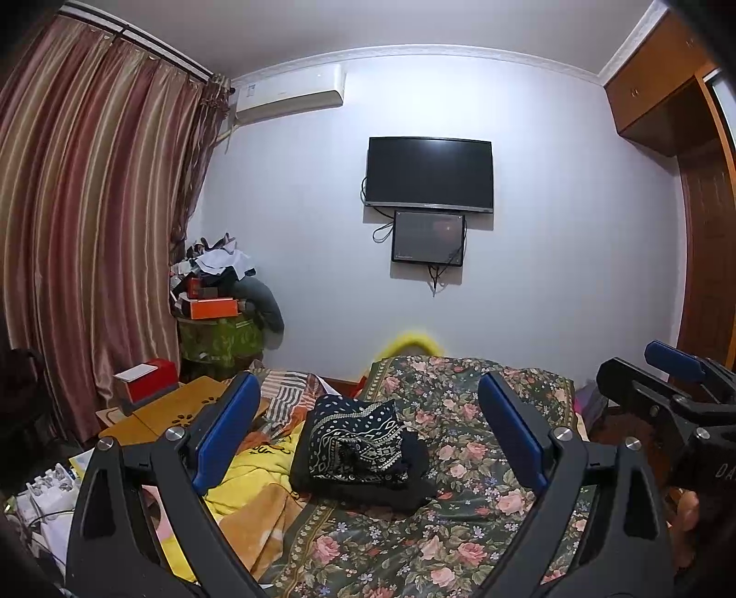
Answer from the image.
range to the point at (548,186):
134 cm
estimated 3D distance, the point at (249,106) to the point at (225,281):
129 cm
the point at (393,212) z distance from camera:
157 cm
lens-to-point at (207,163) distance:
177 cm
